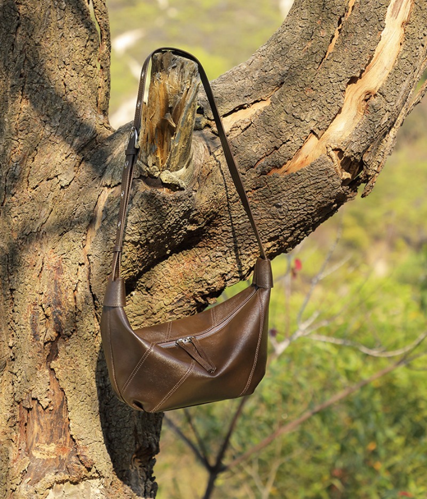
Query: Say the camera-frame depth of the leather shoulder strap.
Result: 127 cm.
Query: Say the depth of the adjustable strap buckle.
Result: 127 cm.
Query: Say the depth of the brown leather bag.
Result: 129 cm.
